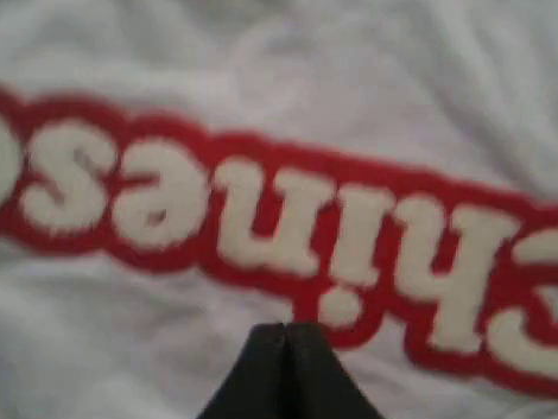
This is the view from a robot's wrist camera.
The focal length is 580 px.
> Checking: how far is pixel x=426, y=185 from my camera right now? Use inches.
~9.3 in.
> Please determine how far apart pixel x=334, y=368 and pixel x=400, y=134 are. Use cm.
~15.3 cm.
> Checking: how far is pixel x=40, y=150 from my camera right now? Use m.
~0.219 m.
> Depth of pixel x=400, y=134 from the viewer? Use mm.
~232 mm.
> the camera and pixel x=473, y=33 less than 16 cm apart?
No.
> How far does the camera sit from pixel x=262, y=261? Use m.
~0.234 m.
